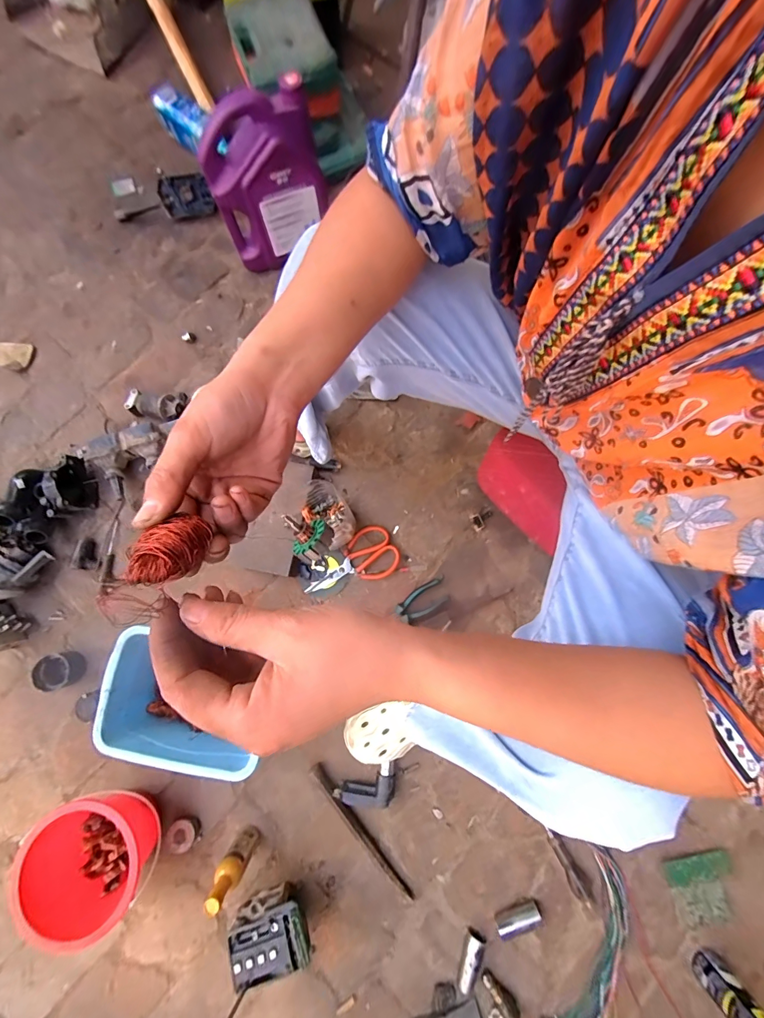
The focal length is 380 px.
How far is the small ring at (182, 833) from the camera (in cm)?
66.7
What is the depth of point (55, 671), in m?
0.675
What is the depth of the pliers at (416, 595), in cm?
75.7
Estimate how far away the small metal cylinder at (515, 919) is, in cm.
65.0
